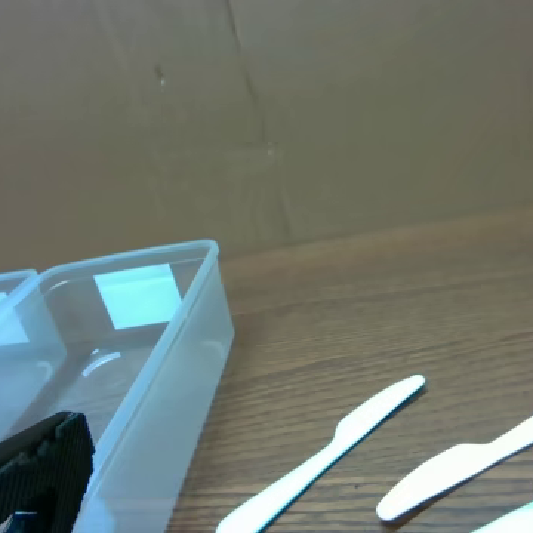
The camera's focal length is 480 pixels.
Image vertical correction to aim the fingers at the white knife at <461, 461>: Down.
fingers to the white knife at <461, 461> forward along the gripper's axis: 0.146 m.
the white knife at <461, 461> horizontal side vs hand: Right.
